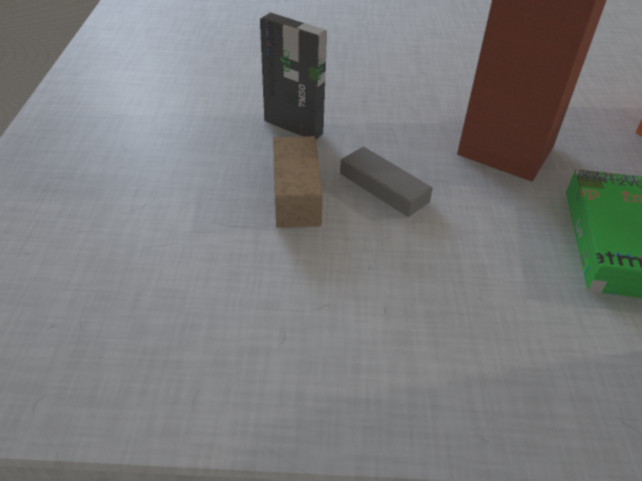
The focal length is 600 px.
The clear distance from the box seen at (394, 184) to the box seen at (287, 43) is 3.3 centimetres.
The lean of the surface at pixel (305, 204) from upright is 0°.
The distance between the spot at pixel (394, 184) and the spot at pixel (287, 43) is 10.0 centimetres.
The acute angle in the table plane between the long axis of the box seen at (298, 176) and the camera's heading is 6°.
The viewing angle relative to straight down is 46°.
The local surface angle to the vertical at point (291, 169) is 90°.
